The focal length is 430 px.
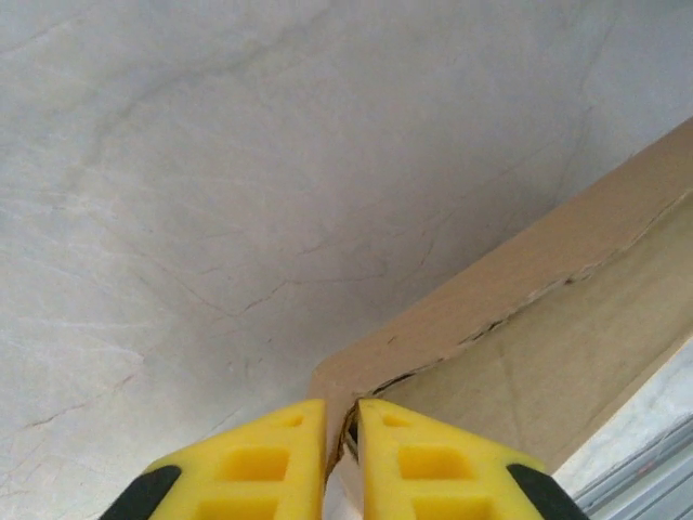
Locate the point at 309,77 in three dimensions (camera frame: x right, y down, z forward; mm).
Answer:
(-17, -103, 237)

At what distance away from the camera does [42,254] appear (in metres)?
0.195

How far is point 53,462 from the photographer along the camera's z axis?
0.200 m

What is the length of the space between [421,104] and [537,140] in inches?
3.76

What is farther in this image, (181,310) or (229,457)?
(181,310)

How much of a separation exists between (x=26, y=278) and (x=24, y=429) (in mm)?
70

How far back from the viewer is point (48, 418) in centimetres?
19.8

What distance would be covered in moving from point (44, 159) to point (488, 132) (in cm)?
25.4

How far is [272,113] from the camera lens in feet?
0.756

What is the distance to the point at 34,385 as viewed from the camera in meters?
0.196

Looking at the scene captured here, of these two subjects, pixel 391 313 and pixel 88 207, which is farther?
pixel 391 313

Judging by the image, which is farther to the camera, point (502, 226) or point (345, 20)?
point (502, 226)

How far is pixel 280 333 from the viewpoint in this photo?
0.237 meters

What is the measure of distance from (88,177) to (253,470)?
0.599 ft

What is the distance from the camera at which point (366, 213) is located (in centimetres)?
25.3

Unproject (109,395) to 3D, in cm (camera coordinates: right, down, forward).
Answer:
(-11.3, 6.6, 20.7)

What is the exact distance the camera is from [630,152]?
0.331m

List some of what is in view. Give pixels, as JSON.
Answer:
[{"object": "paper box", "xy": [520, 325]}]
